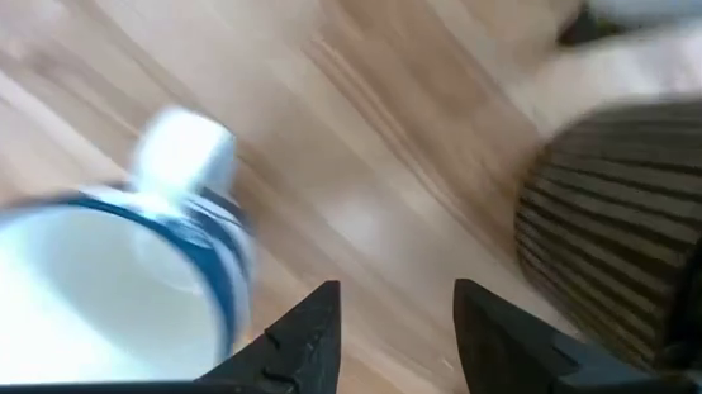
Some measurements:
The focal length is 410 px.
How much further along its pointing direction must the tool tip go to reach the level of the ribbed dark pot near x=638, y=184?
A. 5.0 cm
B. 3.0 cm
A
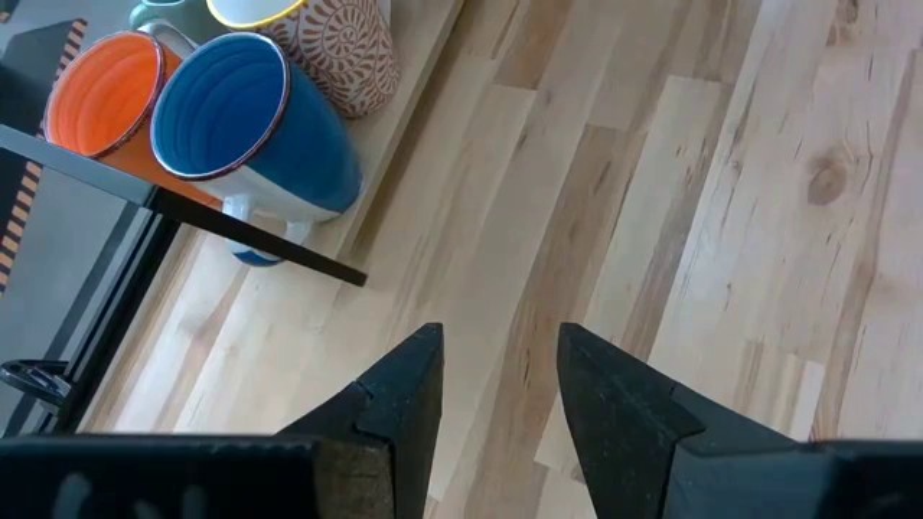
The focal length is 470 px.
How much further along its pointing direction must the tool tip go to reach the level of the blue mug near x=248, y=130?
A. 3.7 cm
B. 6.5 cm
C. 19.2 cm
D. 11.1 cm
C
